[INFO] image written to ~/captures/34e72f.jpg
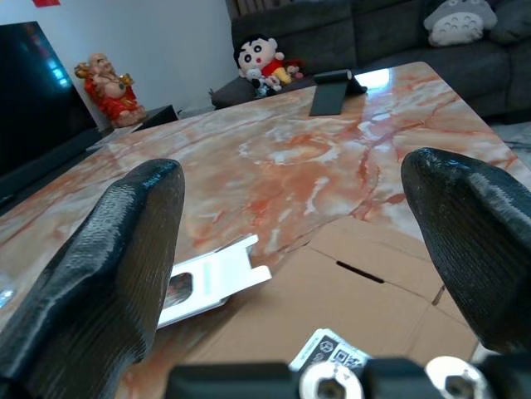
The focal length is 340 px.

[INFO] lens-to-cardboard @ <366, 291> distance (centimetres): 22.3
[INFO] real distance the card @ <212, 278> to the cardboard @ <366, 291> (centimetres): 11.0
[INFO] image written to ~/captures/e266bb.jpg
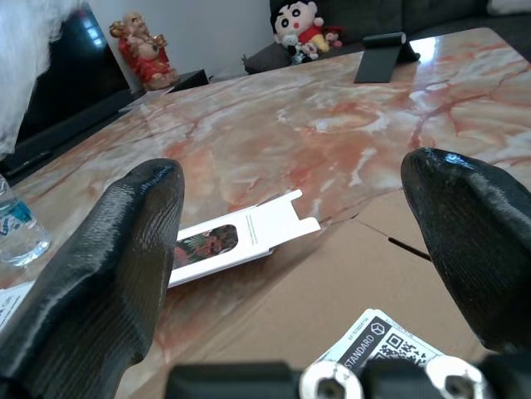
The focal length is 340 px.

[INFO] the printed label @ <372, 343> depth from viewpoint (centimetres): 17.2
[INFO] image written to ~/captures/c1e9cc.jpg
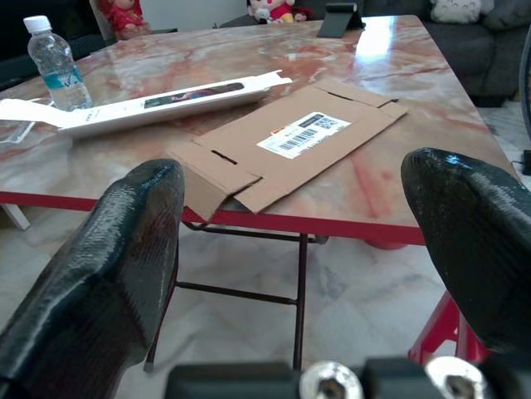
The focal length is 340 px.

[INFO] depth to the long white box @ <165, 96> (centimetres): 43.0
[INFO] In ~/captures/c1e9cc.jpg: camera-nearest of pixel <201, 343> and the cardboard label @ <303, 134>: cardboard label @ <303, 134>
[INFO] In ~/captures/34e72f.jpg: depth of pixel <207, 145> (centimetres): 65.2
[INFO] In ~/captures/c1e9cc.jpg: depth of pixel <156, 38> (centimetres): 98.5
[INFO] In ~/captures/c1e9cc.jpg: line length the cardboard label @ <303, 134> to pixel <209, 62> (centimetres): 41.6
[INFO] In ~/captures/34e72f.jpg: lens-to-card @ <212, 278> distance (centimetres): 25.0
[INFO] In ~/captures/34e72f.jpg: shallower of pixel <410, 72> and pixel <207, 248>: pixel <207, 248>
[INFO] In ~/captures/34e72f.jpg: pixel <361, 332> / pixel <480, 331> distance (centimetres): 14.0
